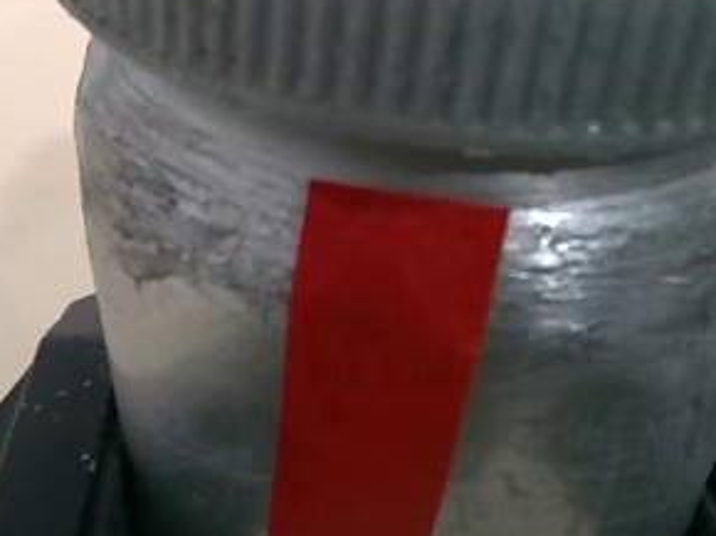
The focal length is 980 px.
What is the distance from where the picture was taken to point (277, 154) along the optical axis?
0.054m

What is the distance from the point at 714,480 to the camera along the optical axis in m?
0.069

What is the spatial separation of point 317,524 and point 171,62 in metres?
0.029

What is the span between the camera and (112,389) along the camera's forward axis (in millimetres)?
71

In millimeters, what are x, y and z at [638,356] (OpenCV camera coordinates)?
(16, 5, 58)

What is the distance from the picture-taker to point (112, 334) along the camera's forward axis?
6.4cm

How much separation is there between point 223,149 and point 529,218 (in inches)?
0.68

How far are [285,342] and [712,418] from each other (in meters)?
0.028

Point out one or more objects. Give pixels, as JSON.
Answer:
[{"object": "jar", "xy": [413, 468]}]

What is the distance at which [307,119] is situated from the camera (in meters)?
0.052

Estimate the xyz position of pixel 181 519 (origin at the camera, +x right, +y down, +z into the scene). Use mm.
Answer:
(-12, 17, 65)

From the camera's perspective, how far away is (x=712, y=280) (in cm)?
5.9

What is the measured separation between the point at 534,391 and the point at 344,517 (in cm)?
1.4

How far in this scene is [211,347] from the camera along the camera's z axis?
0.058 metres

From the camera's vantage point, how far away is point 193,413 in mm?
60
